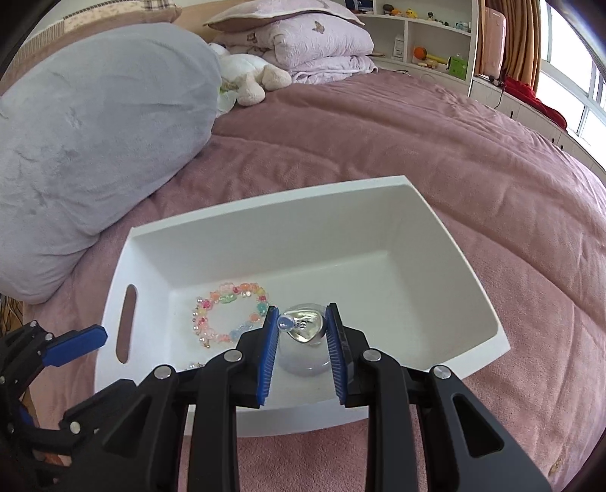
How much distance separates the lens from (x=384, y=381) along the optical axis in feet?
0.210

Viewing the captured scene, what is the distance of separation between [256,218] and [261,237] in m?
0.024

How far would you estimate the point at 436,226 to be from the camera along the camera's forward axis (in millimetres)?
170

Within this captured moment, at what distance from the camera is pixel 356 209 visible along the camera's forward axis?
215 millimetres

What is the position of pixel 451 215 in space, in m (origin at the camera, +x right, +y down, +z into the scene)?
(0.204, -0.050, 0.272)

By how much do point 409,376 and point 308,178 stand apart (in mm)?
324

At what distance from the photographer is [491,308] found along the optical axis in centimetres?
11.5

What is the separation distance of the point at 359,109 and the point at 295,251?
0.400m

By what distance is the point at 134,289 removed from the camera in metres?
0.187

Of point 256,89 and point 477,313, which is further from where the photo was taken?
point 256,89

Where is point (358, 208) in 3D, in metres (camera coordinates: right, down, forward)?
(0.053, -0.041, 0.214)

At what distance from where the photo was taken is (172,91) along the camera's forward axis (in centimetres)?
26.0

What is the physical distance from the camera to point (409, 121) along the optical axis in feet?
1.321

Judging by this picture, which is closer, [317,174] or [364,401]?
[364,401]

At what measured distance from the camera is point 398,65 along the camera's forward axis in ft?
2.932

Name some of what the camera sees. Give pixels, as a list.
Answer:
- silver ring [303, 326]

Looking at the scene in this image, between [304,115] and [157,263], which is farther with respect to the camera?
[304,115]

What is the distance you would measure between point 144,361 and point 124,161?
0.291 meters
